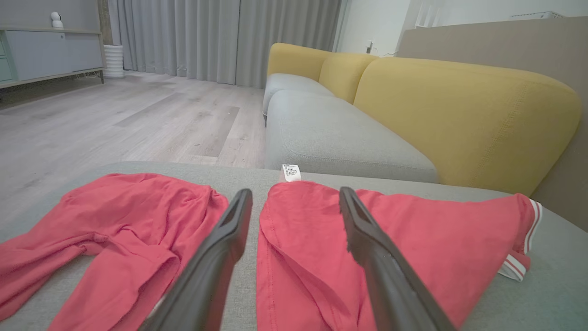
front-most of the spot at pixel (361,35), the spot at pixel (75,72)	the spot at pixel (75,72)
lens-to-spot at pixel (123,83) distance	2.42 metres
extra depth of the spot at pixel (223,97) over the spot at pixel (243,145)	1.08 metres
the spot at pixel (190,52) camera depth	3.20 metres
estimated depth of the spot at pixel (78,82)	2.17 metres
